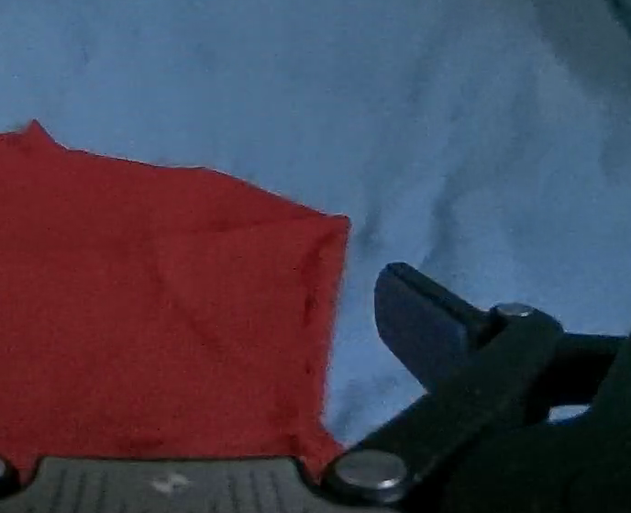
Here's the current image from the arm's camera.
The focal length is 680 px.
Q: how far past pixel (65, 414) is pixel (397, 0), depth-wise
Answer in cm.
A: around 31.4 cm
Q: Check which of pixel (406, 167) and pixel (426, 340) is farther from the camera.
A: pixel (406, 167)
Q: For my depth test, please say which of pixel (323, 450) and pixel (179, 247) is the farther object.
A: pixel (179, 247)
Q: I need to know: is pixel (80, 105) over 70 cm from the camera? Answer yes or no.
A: no
